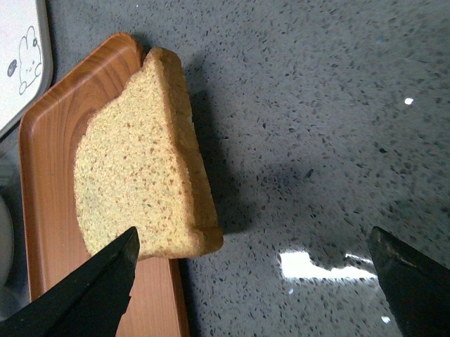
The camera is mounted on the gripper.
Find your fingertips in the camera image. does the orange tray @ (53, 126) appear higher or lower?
Higher.
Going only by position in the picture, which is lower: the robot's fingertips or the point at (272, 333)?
The point at (272, 333).
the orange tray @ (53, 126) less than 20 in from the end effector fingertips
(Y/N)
Y.
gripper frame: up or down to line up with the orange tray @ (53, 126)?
Down.
